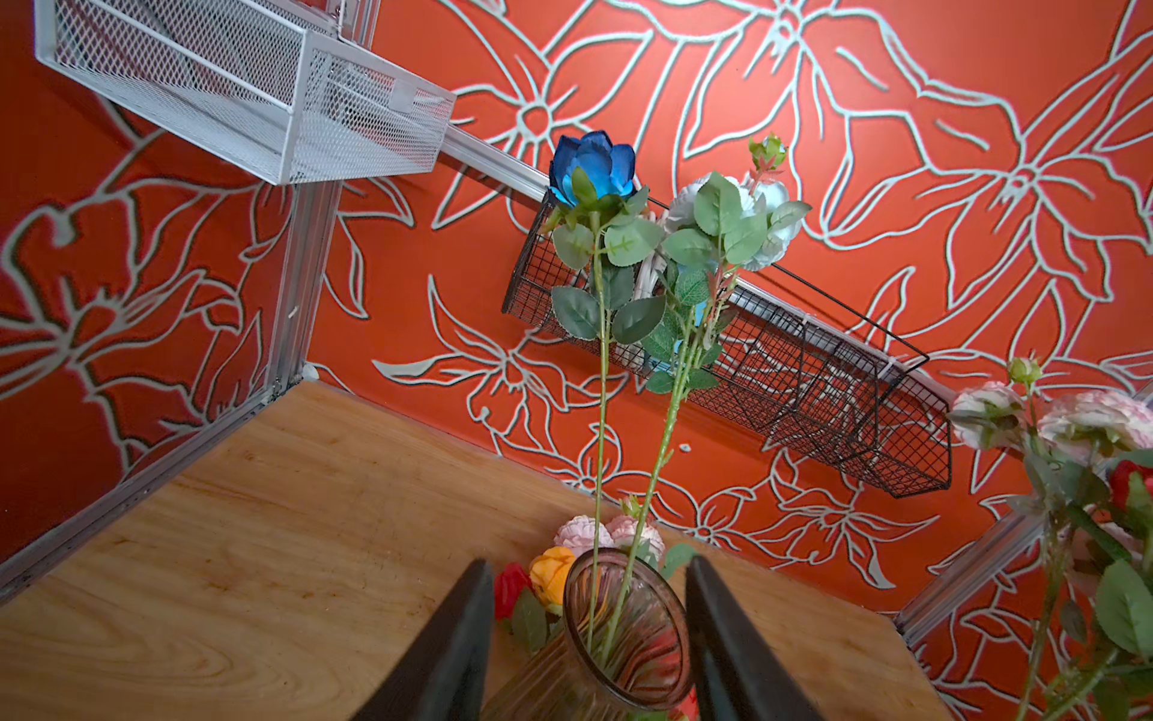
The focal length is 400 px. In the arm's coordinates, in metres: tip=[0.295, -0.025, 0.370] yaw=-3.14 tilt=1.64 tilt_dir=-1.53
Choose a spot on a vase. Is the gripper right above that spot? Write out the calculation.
Vase: pixel (566, 687)
Going straight down, the gripper lands: below the image
Gap right in the image ≈ 0.081 m
Gap up in the image ≈ 0.101 m
Image right, in the arm's axes = (cos(yaw), sin(yaw)) = (cos(-3.14), sin(-3.14)) = (-1.000, -0.002)
Image up, in the arm's axes = (-sin(yaw), cos(yaw)) = (0.002, -1.000)
Move = gap right * image right + gap up * image up = 0.081 * (-1.000, -0.002) + 0.101 * (0.002, -1.000) = (-0.081, -0.101) m
Target = tip + move = (0.295, -0.025) + (-0.081, -0.101) = (0.214, -0.126) m
Length of the move = sqrt((-0.081)^2 + (-0.101)^2) = 0.129 m
Lined up (within 0.02 m)? 0.129 >= 0.02, so no
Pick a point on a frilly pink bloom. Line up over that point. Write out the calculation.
Frilly pink bloom: pixel (574, 536)
Going straight down, the gripper lands: below the image
Gap right in the image ≈ 0.127 m
Gap up in the image ≈ 0.321 m
Image right, in the arm's axes = (cos(yaw), sin(yaw)) = (cos(-3.14), sin(-3.14)) = (-1.000, -0.002)
Image up, in the arm's axes = (-sin(yaw), cos(yaw)) = (0.002, -1.000)
Move = gap right * image right + gap up * image up = 0.127 * (-1.000, -0.002) + 0.321 * (0.002, -1.000) = (-0.126, -0.321) m
Target = tip + move = (0.295, -0.025) + (-0.126, -0.321) = (0.169, -0.346) m
Length of the move = sqrt((-0.126)^2 + (-0.321)^2) = 0.345 m
Lined up already (within 0.02 m)? 0.345 >= 0.02, so no
